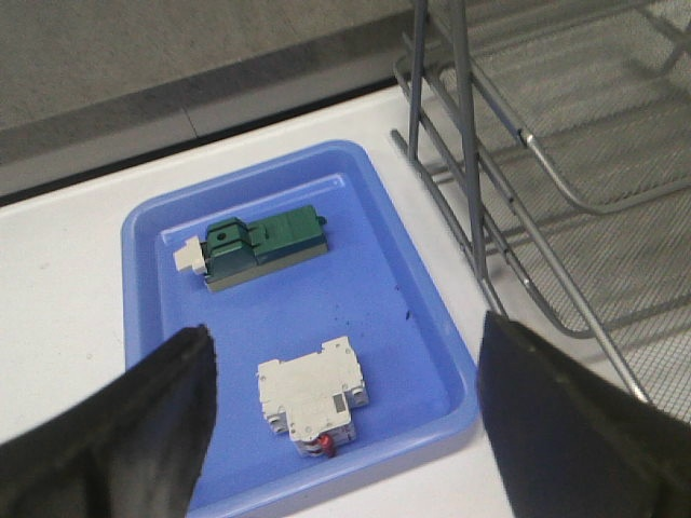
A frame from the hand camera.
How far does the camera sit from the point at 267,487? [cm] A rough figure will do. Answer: 36 cm
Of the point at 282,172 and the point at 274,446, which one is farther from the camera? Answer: the point at 282,172
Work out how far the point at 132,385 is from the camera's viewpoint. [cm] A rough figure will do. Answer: 8 cm
